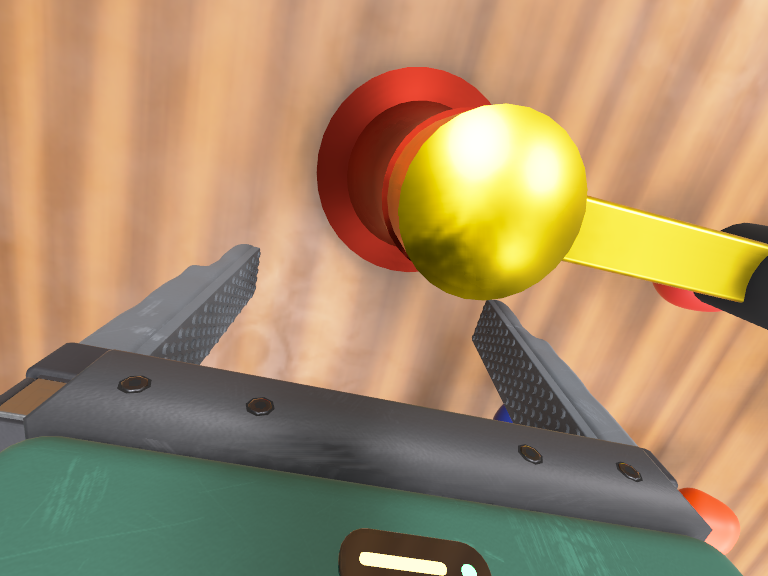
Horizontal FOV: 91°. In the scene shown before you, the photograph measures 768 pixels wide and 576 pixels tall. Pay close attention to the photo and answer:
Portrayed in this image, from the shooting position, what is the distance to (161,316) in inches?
4.00

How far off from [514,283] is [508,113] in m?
0.048

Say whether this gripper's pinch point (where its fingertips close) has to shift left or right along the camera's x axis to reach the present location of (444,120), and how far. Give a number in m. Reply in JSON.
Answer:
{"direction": "right", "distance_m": 0.024}

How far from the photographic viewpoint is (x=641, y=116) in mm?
245

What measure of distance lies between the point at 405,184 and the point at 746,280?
129mm

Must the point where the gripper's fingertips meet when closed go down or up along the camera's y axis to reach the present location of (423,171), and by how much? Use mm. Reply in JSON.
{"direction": "up", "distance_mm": 35}

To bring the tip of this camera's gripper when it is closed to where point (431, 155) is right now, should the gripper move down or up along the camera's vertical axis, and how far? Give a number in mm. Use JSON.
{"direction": "up", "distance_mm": 39}

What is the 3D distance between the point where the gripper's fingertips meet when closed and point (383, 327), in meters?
0.098

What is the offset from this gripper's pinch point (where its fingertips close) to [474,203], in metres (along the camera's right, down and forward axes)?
(0.030, -0.026, -0.085)

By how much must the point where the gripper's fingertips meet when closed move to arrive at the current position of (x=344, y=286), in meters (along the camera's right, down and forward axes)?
(-0.022, -0.005, 0.081)

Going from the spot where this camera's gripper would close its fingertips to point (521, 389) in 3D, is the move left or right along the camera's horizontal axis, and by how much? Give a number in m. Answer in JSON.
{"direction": "right", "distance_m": 0.056}

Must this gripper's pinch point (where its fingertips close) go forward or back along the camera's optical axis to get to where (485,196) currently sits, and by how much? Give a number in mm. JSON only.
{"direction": "back", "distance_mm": 85}

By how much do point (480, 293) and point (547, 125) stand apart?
50 millimetres

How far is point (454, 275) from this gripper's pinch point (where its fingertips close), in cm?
7.9

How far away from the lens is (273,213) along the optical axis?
24.4 cm

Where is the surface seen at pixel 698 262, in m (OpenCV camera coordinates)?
(0.108, -0.009, 0.129)

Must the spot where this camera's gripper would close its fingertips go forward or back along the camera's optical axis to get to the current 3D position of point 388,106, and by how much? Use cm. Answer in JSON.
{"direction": "forward", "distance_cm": 2.1}

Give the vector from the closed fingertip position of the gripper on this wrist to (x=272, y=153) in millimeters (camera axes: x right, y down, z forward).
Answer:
(-63, -87, 47)

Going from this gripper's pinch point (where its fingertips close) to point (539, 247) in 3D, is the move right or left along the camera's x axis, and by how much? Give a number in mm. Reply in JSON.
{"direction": "right", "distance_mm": 50}

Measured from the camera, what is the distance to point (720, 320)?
0.307 meters
